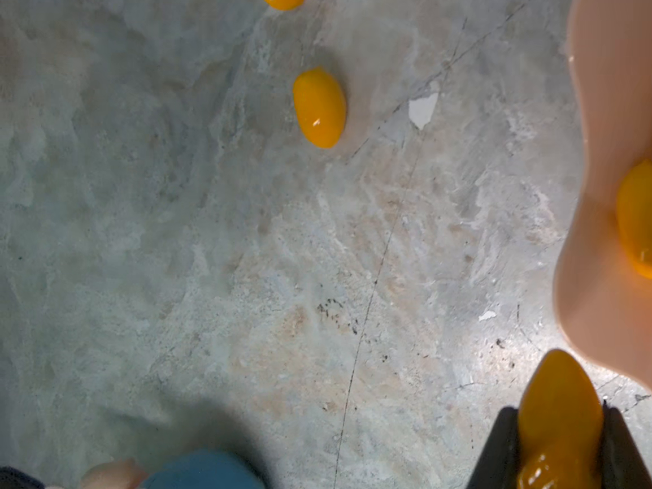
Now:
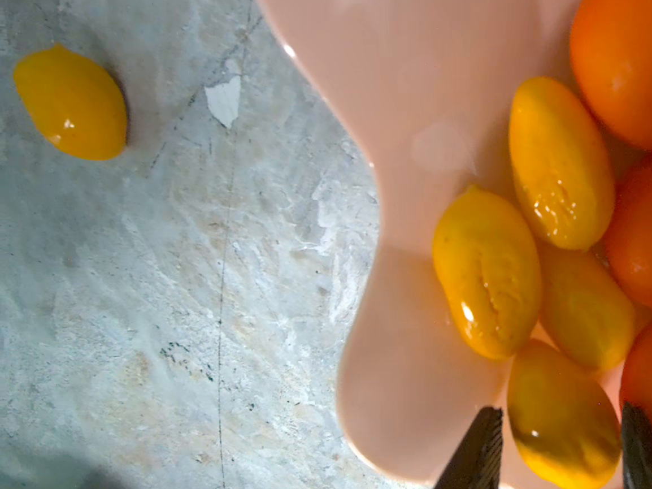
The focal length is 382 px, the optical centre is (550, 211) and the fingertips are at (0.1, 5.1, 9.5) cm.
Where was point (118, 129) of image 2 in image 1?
[338, 127]
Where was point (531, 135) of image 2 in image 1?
out of view
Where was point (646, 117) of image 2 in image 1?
out of view
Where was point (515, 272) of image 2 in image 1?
out of view
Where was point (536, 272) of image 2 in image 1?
out of view
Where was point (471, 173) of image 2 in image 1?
[643, 153]
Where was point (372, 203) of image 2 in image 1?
[521, 189]
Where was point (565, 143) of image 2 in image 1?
out of view
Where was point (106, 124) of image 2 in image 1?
[333, 123]
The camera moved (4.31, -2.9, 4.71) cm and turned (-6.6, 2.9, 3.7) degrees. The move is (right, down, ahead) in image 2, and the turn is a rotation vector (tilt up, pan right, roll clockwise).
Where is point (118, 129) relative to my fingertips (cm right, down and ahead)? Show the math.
Same point in image 1: (338, 127)
Lens distortion: small
Corrected for the turn = (338, 127) rotated by (6.6, -2.9, -3.7) degrees = (298, 92)
Disparity in x = 298 - 118 = 180 px
Pixels from centre = 298 - 550 = -252 px
Depth = (focal length * move right - pixels from centre * move ahead) / disparity = (382 * 4.31 - (-252) * 4.71) / 180 = (1646.42 - (-1186.92)) / 180 = 2833.34 / 180 = 15.7 cm
Right of the camera ~ -17.9 cm
Down from the camera ~ -3.1 cm
Offset = (right, down, depth) - fingertips = (-17.9, -3.1, 15.7) - (0.1, 5.1, 9.5) = (-18.0, -8.2, 6.2) cm
Would the fingertips close on that exact spot? no
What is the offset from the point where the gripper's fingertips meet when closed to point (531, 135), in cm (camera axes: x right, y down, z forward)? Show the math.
Same point in image 1: out of view, so can't triangulate
Depth ~ 8.0 cm
Right of the camera = (x - centre x) * depth / focal length = (531 - 550) * 8.0 / 382 = -0.4 cm
Down from the camera = (y - centre y) * depth / focal length = (135 - 211) * 8.0 / 382 = -1.6 cm
Offset = (right, down, depth) - fingertips = (-0.4, -1.6, 8.0) - (0.1, 5.1, 9.5) = (-0.5, -6.7, -1.5) cm
Would the fingertips close on that exact spot? no
